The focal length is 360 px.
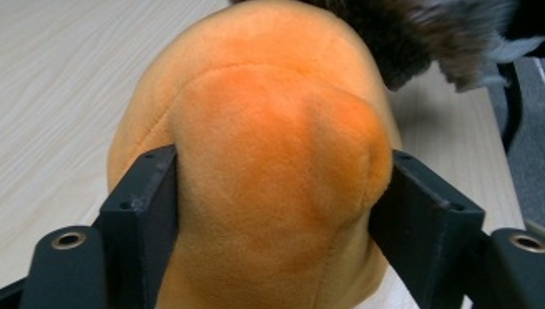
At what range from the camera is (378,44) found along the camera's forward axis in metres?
0.138

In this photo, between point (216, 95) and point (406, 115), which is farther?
point (406, 115)

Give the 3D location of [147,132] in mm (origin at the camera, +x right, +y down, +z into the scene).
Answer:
(-34, -6, 95)

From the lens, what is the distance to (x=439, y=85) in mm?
290

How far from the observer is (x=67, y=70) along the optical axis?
12.37 inches

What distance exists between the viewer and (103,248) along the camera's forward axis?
0.211 feet

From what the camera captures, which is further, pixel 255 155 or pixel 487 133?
pixel 487 133

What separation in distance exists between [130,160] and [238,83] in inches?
1.57

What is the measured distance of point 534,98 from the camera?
140.0 centimetres

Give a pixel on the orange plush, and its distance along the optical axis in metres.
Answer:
(266, 173), 0.079 metres

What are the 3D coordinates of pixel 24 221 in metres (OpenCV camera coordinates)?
(-0.143, 0.039, 0.195)

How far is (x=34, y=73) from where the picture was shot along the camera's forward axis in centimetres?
31.2

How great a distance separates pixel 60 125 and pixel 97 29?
168 mm

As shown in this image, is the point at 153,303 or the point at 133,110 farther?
the point at 133,110

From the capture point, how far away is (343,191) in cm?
7.8

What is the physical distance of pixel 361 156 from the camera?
76mm

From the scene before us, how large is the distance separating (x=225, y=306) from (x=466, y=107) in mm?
247

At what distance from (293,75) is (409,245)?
0.152 ft
